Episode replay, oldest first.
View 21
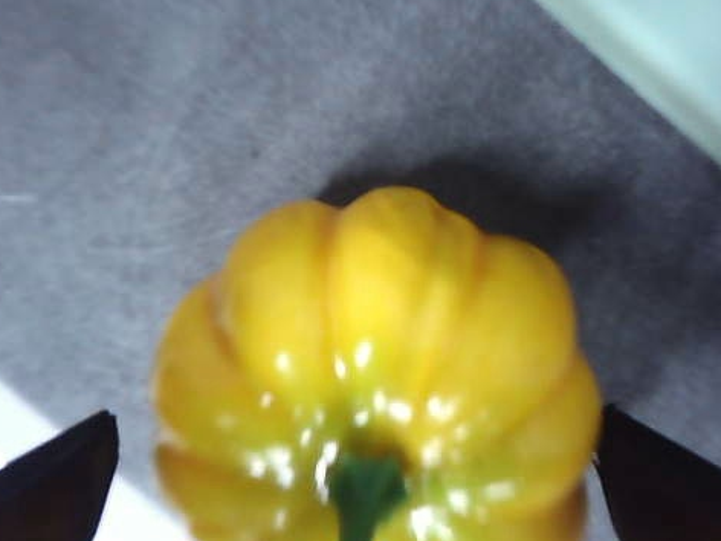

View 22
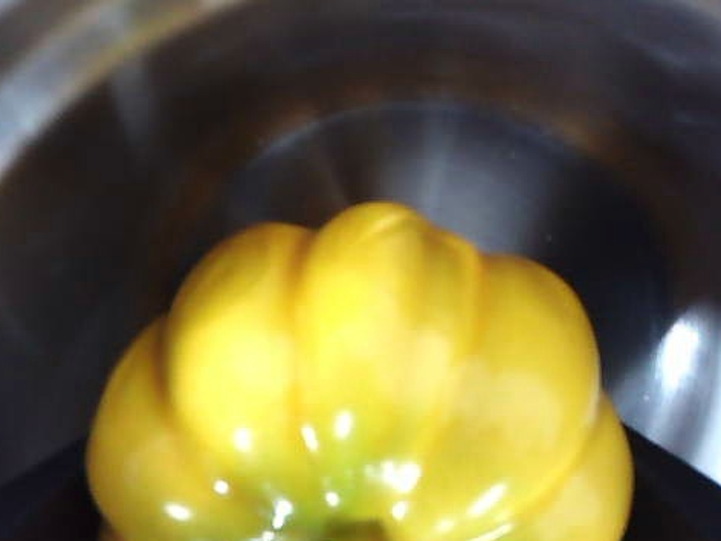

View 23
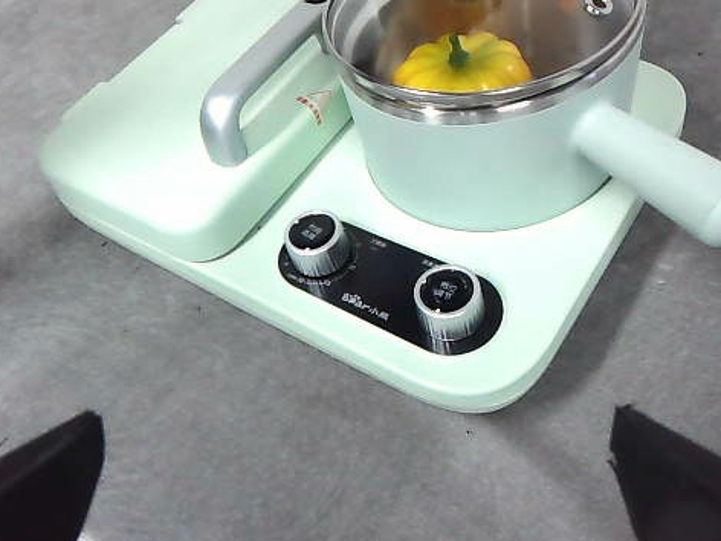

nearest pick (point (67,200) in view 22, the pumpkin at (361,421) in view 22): pumpkin at (361,421) in view 22
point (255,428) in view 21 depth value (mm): 106
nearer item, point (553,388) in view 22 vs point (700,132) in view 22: point (553,388) in view 22
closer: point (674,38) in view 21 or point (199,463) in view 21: point (674,38) in view 21
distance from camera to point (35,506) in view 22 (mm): 89
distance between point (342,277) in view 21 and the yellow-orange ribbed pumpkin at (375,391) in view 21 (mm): 18
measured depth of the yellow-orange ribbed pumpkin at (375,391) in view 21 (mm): 105
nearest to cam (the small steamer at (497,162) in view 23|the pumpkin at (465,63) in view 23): small steamer
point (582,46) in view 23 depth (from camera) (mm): 337
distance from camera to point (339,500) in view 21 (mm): 102
